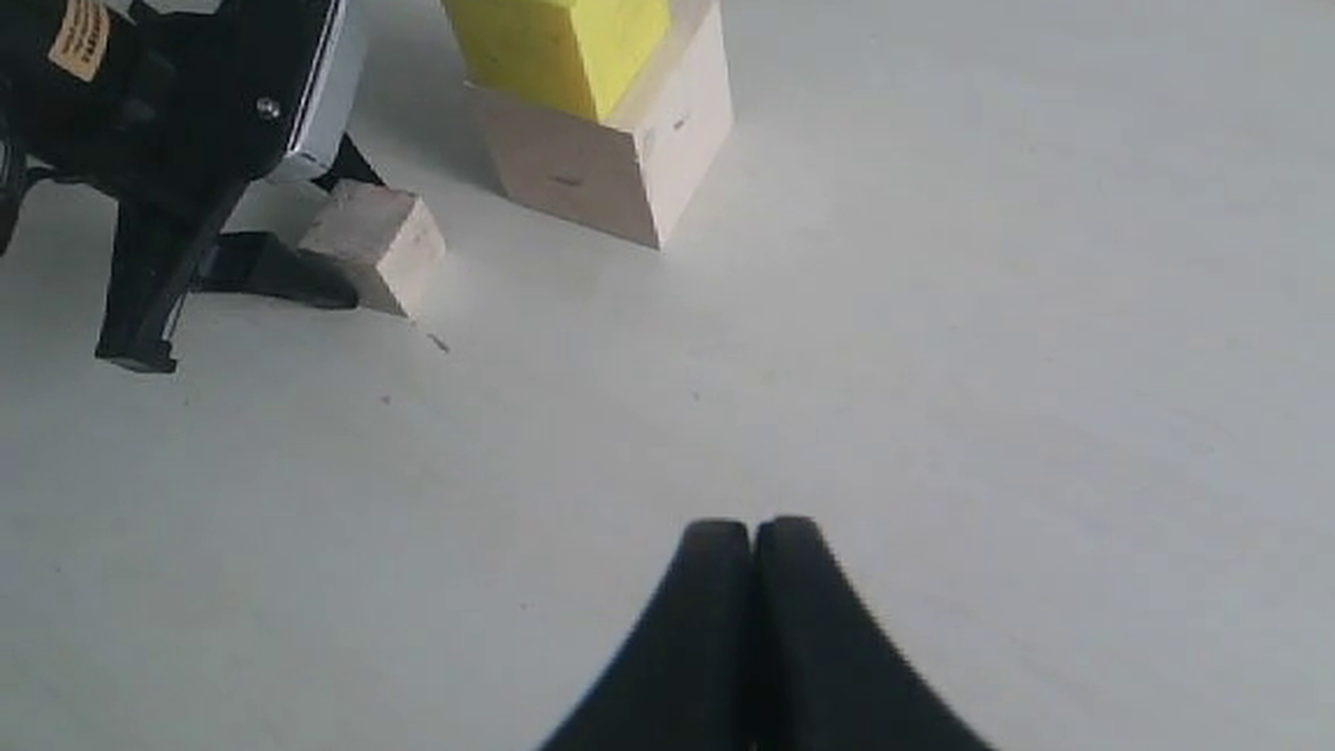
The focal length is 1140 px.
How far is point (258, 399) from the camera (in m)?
0.489
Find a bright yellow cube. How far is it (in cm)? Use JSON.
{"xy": [568, 52], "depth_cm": 41.7}
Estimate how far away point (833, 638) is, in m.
0.090
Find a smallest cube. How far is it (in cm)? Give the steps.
Pixel: (374, 232)
Endpoints: (318, 213), (431, 272)
Size in pixels = sqrt((431 - 318)**2 + (272 - 213)**2) = 127 px
Physical size ~ 5.3 cm
Distance from the camera = focal length * physical size / size in pixels = 1140 * 5.3 / 127 = 47.6 cm
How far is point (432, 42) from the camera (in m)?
0.599
